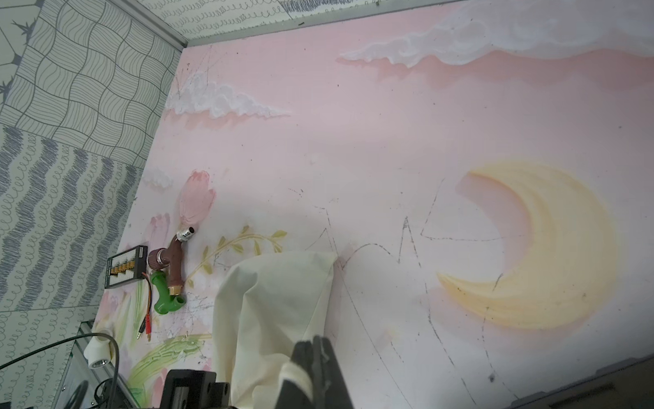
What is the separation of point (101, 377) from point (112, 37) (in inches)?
28.08

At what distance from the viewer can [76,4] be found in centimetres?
54.3

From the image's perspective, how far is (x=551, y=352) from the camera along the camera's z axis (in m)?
0.255

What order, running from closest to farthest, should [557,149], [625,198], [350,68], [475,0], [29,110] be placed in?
[625,198] < [557,149] < [475,0] < [350,68] < [29,110]

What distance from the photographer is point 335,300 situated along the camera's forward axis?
1.173 feet

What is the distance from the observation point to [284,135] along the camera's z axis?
45.6cm

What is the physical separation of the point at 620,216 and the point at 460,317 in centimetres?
15.5

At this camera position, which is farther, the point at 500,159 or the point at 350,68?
the point at 350,68

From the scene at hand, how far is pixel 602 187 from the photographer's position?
0.259m

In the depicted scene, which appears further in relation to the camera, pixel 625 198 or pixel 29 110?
pixel 29 110

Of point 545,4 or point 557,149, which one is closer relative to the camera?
point 557,149

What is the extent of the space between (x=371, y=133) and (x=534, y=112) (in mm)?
174

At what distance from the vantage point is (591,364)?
242 mm

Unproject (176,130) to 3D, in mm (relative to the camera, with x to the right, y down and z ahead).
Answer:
(-359, -165, 629)

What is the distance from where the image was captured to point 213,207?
1.668ft

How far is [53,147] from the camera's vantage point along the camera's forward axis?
21.94 inches

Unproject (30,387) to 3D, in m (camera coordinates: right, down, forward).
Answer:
(-0.697, 0.400, 0.612)

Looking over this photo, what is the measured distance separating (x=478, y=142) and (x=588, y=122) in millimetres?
89

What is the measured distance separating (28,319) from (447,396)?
845 millimetres

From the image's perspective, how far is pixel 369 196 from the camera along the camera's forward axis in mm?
362

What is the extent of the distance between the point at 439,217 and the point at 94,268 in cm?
81.2

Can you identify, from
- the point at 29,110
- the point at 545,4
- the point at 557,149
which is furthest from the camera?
the point at 29,110

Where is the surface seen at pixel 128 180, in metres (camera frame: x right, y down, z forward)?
(-0.528, -0.059, 0.695)
